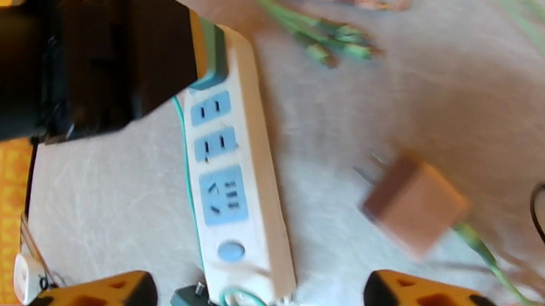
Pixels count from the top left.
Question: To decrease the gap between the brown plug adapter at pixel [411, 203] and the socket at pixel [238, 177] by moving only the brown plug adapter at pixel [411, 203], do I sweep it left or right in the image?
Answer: Left.

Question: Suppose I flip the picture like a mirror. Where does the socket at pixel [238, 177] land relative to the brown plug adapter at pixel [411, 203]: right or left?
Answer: Right.

